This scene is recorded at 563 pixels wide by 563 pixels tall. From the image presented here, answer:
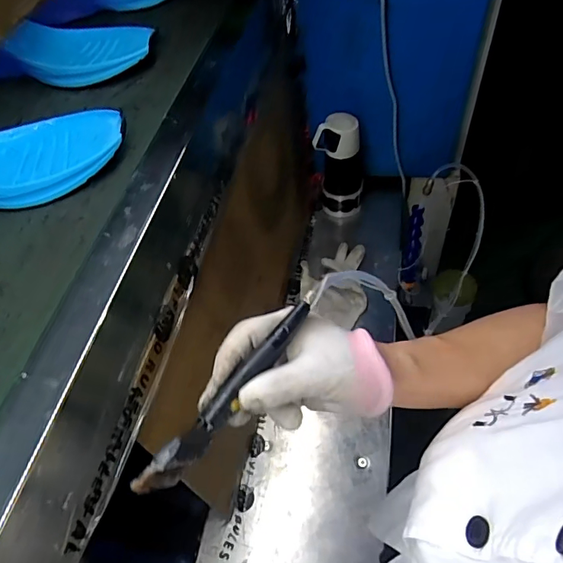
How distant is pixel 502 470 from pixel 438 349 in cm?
10.3

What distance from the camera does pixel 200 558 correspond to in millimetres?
599

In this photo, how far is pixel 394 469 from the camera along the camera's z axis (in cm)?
66.3

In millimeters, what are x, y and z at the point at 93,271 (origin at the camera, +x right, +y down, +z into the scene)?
(-145, -8, 357)

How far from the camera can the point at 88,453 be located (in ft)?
1.986

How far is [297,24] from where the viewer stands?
81.2 centimetres

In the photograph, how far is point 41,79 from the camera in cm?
54.5

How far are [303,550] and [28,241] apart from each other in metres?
0.490

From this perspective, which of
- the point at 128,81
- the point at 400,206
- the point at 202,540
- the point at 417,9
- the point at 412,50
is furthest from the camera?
the point at 400,206

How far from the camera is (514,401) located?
29.0 centimetres

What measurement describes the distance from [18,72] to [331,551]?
70.2 centimetres

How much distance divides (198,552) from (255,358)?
44.6cm

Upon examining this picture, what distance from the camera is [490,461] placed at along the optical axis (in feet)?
0.906

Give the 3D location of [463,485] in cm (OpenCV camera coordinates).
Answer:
(11.4, 12.8, 28.8)

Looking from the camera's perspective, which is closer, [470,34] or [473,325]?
[473,325]

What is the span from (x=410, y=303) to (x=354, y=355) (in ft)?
1.901

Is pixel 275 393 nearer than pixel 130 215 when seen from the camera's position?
Yes

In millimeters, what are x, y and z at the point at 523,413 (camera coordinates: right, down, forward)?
(144, 79, 274)

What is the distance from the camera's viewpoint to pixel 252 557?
0.593 m

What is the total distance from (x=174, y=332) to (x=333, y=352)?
18.5 cm

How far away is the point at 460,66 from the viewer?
90.0 cm

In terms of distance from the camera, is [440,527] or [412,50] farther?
[412,50]

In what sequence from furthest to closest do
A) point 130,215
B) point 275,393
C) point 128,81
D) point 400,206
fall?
point 400,206
point 128,81
point 130,215
point 275,393
